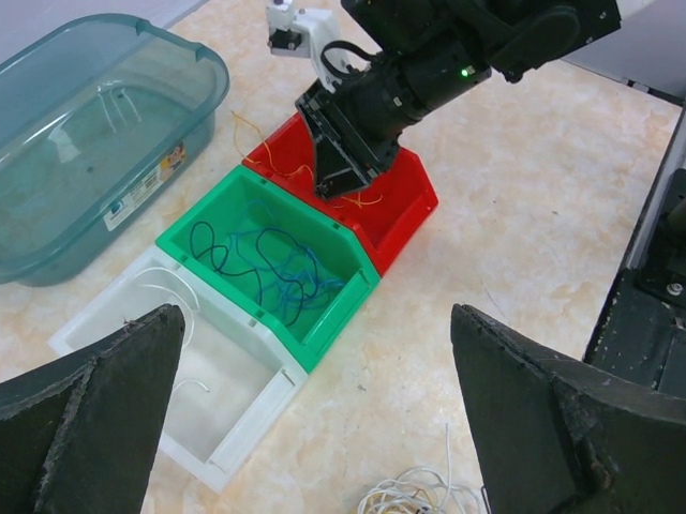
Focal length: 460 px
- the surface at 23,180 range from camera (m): 0.53
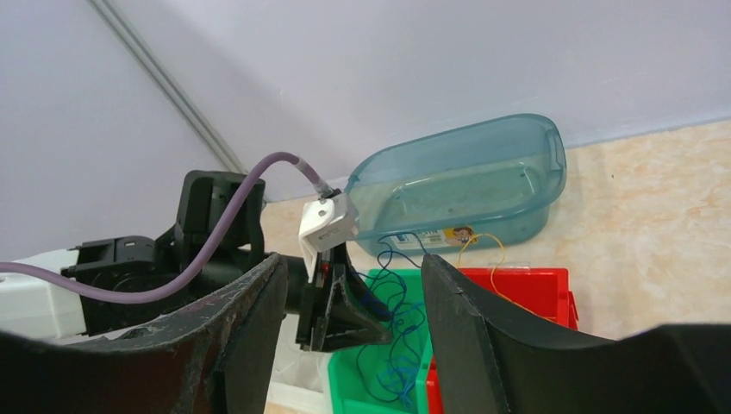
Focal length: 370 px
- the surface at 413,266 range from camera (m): 0.59
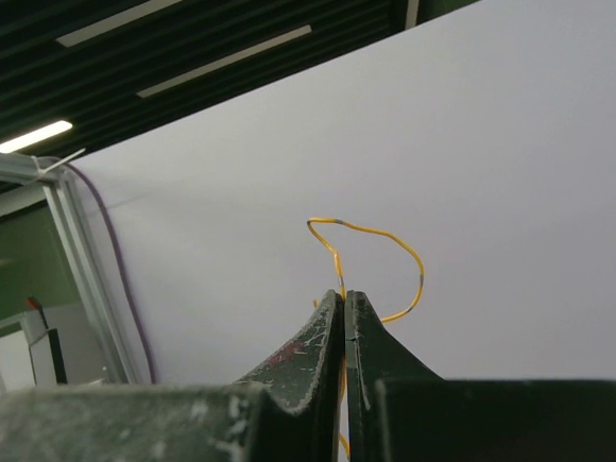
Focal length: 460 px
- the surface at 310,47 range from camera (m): 2.97
